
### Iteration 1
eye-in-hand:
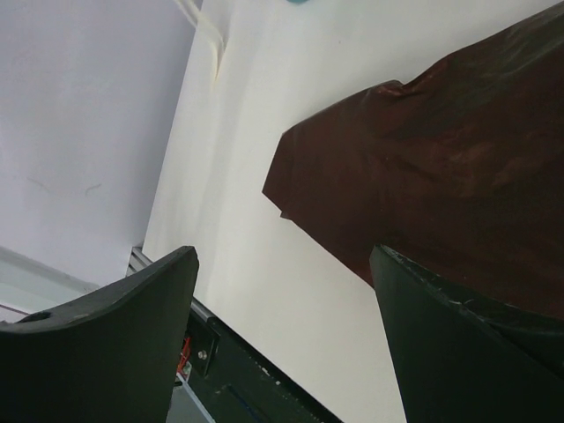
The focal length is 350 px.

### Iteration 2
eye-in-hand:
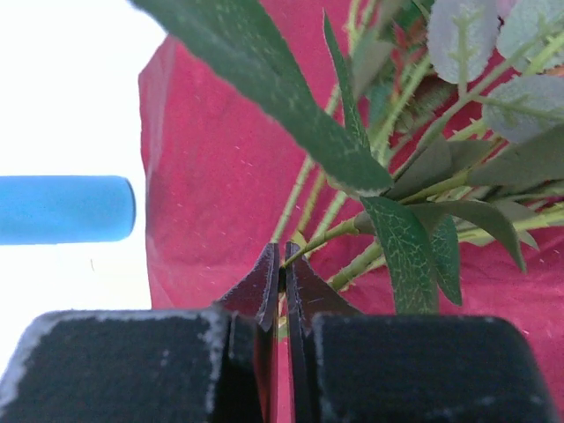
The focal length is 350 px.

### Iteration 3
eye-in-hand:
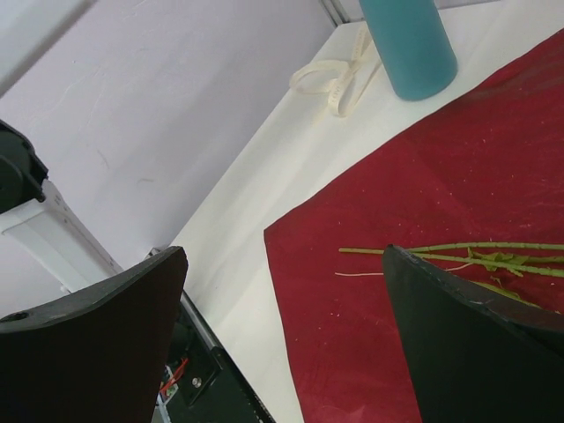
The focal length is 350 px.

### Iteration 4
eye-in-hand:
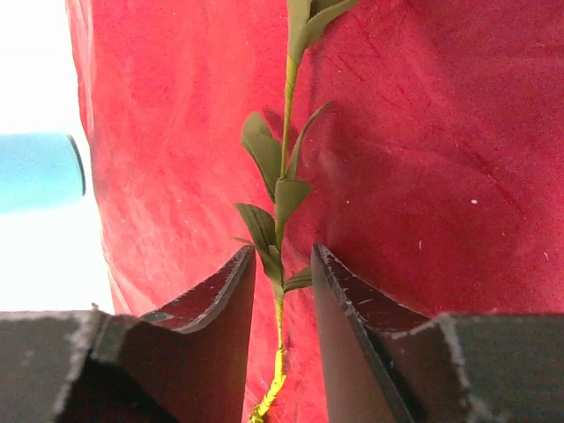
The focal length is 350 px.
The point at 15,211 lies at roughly 0.381 metres from the camera.
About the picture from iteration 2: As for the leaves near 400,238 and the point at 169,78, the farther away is the point at 169,78.
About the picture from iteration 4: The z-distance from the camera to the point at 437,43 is 0.094 metres.
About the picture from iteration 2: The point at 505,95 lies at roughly 0.153 metres from the camera.
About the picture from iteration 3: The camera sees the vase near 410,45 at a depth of 0.468 metres.
